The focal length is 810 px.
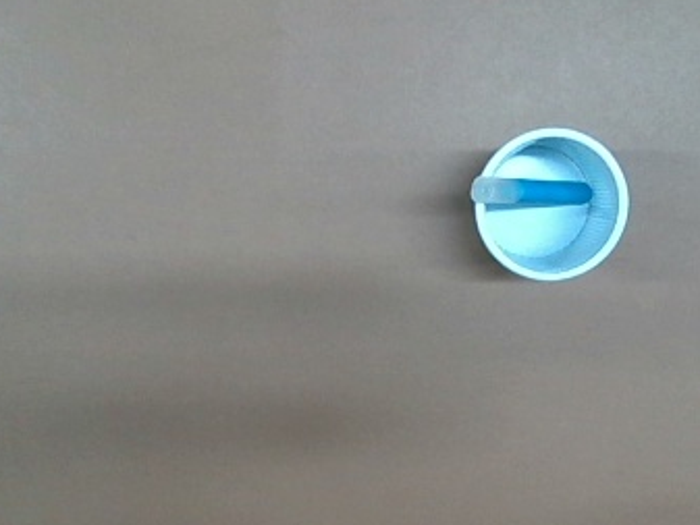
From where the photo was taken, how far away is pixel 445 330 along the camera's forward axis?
0.585 m

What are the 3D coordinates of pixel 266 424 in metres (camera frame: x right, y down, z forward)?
(-0.063, 0.124, 0.609)

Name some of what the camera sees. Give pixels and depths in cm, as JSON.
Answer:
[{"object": "bright blue marker", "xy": [539, 191], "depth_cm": 53.5}]

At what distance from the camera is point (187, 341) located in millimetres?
608

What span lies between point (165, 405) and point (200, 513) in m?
0.091

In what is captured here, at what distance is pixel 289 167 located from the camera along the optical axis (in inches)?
23.01

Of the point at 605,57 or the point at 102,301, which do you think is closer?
the point at 605,57

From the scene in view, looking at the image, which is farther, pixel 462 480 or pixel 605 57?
pixel 462 480

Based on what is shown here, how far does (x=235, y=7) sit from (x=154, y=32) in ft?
0.195

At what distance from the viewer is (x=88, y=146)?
1.965 ft

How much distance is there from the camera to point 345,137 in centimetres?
57.8

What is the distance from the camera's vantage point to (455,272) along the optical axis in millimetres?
579

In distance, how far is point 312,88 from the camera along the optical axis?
0.576 metres

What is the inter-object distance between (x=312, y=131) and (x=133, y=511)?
0.325m

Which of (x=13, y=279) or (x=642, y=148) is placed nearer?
(x=642, y=148)

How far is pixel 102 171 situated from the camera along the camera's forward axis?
1.969ft

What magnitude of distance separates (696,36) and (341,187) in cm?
26.3

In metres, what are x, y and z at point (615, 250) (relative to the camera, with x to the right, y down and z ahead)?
(0.189, -0.009, 0.565)
